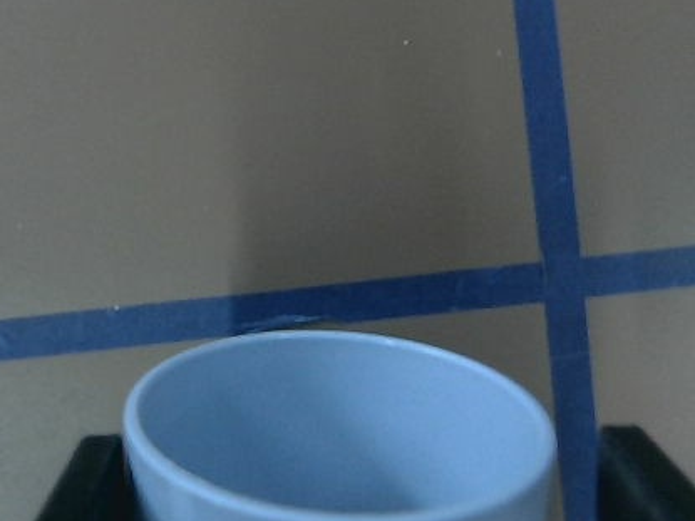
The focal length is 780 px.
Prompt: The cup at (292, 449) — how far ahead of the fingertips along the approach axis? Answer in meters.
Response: 0.008 m

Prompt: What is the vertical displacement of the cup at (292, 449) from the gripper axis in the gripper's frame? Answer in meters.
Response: 0.004 m down

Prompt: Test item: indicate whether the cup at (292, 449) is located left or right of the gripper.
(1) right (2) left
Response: 2

